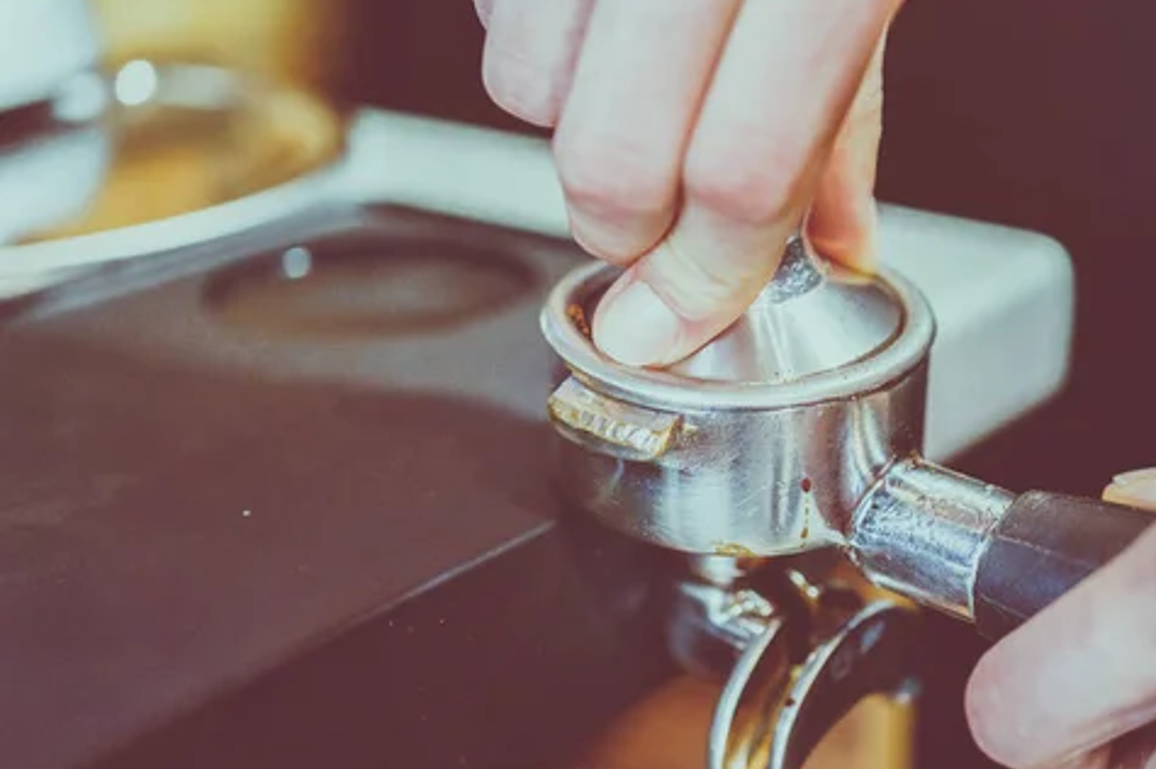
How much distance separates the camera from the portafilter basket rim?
446 mm
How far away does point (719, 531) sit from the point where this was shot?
460 mm
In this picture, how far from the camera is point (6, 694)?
418 mm
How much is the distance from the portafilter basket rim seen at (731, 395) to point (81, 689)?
123 mm
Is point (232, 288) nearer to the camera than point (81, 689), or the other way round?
point (81, 689)
